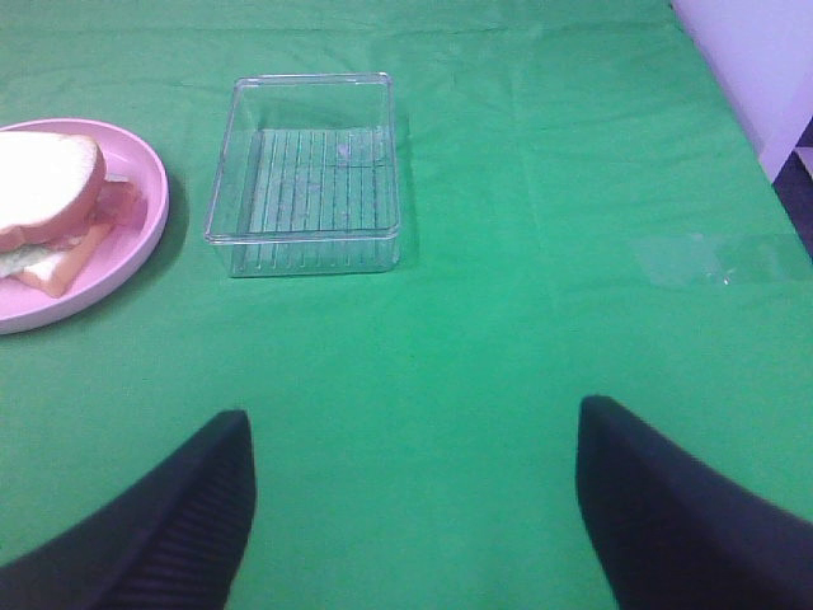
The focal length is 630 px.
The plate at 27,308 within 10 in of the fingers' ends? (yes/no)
no
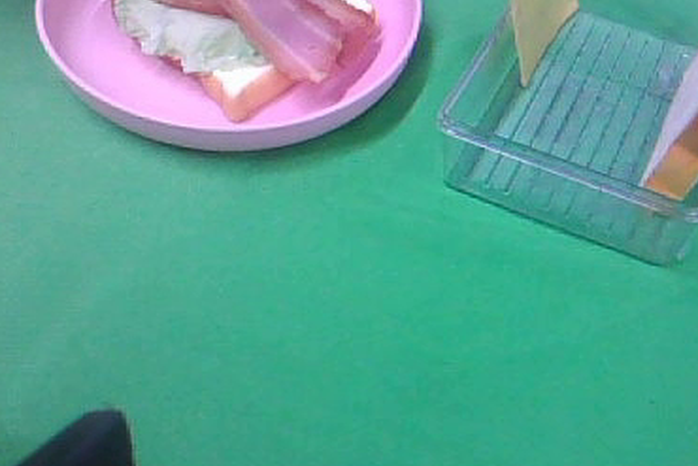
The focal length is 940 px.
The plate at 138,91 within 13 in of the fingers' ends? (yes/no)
no
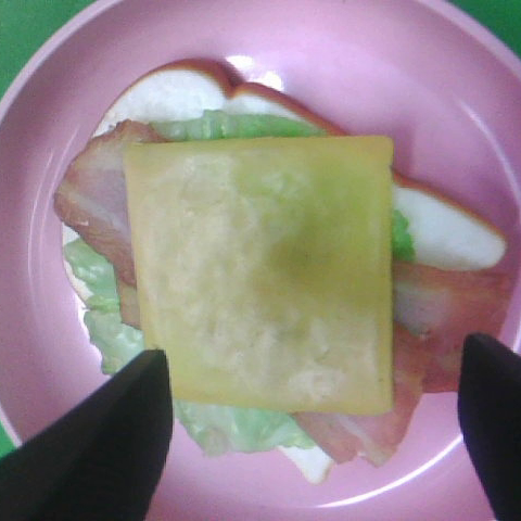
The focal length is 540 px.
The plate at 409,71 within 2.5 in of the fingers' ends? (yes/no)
no
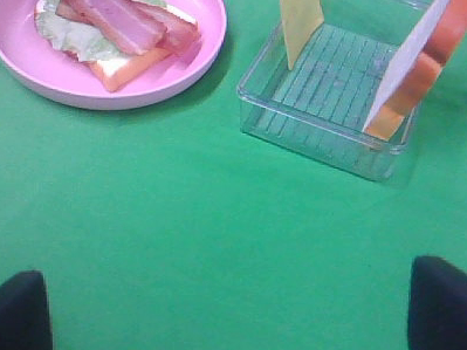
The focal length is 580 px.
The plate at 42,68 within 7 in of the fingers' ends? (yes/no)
no
